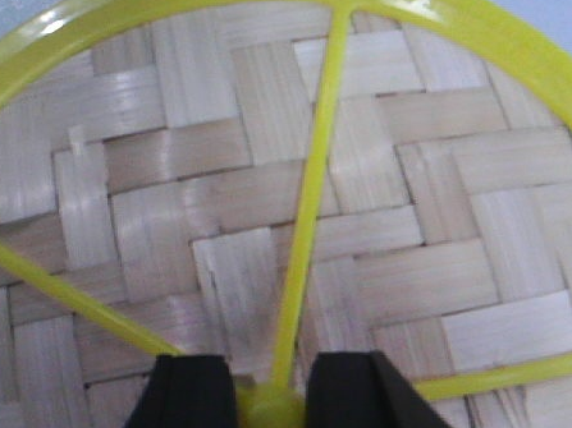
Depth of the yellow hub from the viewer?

0.124 metres.

